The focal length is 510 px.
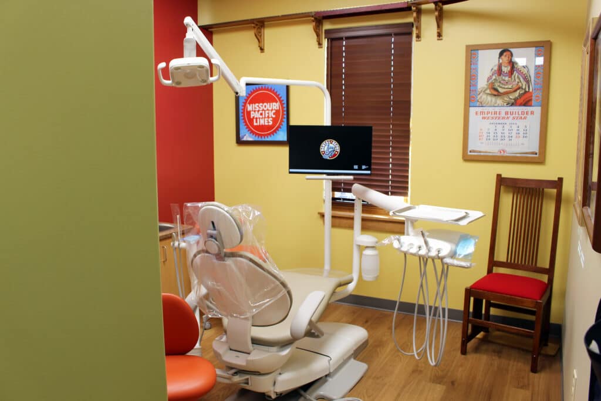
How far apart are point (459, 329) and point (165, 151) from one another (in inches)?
102

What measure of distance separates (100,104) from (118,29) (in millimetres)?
145

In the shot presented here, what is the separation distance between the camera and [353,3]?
392cm

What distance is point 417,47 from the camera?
3.73 meters

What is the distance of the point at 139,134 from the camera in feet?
3.21

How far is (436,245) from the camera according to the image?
2381mm

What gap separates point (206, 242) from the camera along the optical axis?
2199mm

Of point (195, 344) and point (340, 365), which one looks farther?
point (340, 365)

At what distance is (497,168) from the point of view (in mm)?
3562

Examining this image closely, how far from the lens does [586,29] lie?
9.66ft

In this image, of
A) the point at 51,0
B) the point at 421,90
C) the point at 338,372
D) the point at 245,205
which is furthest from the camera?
the point at 421,90

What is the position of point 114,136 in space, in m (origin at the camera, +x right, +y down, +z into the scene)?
(-0.34, -0.12, 0.93)

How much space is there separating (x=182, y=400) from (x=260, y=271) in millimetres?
595

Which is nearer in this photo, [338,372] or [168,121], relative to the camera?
[338,372]

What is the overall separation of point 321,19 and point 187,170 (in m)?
1.63

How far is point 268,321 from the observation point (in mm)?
2408

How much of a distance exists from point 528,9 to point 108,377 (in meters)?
3.42

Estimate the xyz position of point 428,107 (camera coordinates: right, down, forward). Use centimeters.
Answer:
(93, -68, 374)

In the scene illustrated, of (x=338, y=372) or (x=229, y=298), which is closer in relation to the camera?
(x=229, y=298)

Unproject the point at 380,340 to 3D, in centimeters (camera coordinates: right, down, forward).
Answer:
(55, 96, 352)

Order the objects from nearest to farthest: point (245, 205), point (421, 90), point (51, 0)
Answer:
point (51, 0) → point (245, 205) → point (421, 90)

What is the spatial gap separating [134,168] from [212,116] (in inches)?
146

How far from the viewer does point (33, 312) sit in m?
0.80
